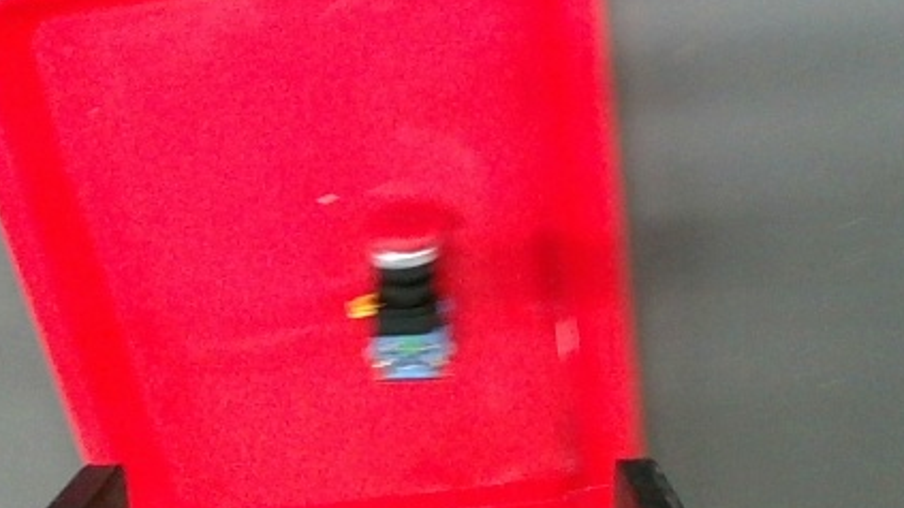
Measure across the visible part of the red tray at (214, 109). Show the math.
Physical size: about 26.8 cm
Edge pixels: (33, 305), (619, 211)
Size in the image = sqrt((619 - 33)^2 + (305 - 211)^2) = 593 px
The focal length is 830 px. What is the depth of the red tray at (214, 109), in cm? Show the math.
Distance from the camera = focal length * physical size / size in the image = 830 * 26.8 / 593 = 37.5 cm
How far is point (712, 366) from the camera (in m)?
0.410
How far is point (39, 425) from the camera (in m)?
0.429
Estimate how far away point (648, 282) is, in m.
0.395
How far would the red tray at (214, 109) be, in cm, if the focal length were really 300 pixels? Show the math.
Distance from the camera = focal length * physical size / size in the image = 300 * 26.8 / 593 = 13.6 cm
